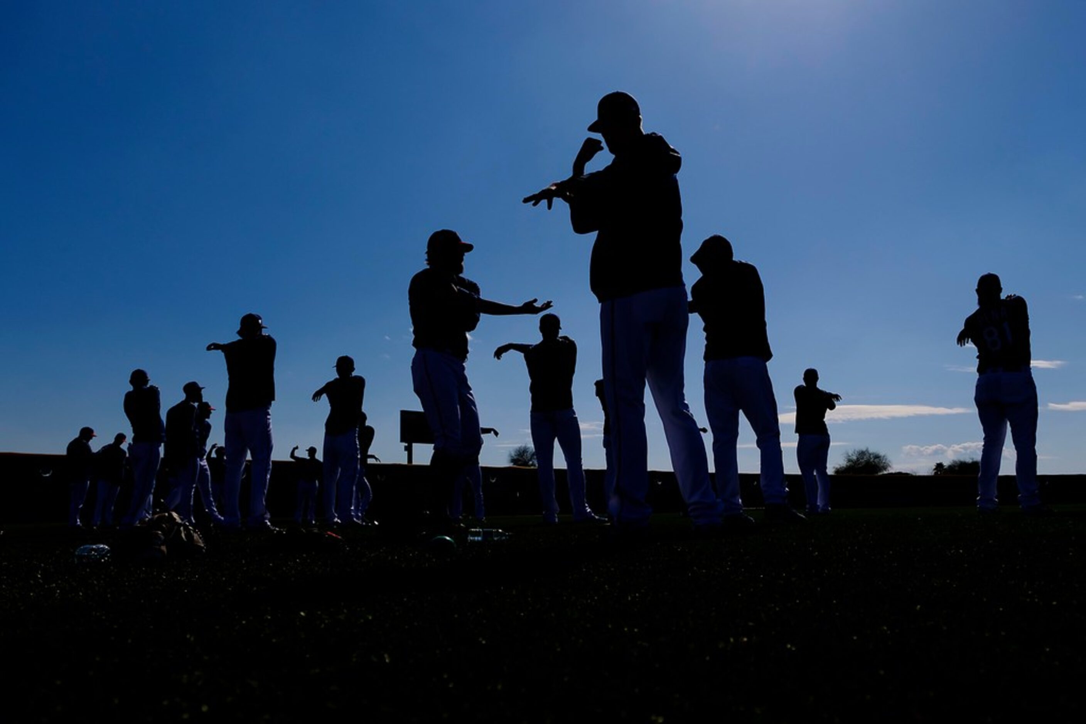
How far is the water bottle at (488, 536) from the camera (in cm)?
559.8
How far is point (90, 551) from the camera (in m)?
4.668
